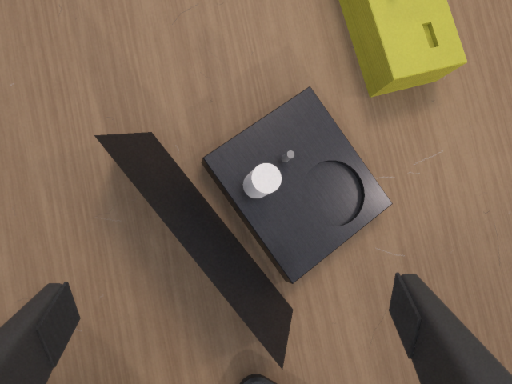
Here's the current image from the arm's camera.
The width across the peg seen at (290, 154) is 0.4 centimetres.
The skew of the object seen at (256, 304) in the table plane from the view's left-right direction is 51 degrees.
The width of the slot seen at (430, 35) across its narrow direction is 0.6 centimetres.
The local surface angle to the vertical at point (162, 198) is 27 degrees.
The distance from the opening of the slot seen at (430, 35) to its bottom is 0.4 centimetres.
